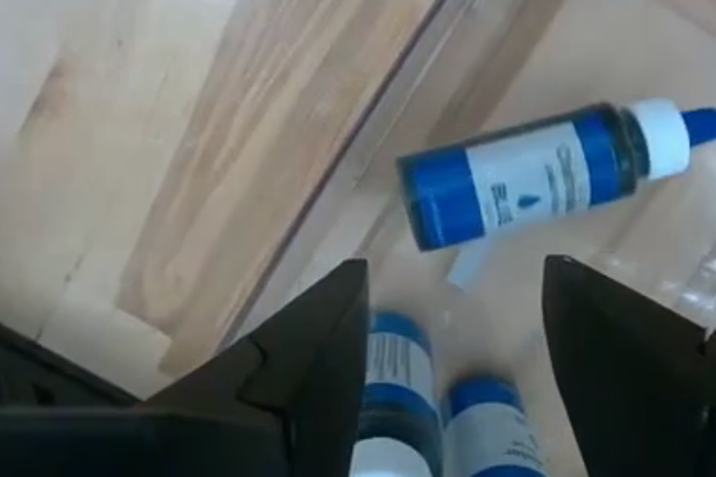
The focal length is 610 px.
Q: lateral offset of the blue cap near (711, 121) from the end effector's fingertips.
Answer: Right 93 mm.
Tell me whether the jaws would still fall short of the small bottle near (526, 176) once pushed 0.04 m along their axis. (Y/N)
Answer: Y.
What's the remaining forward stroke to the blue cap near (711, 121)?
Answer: 105 mm.
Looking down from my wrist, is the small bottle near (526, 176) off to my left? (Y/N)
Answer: N.
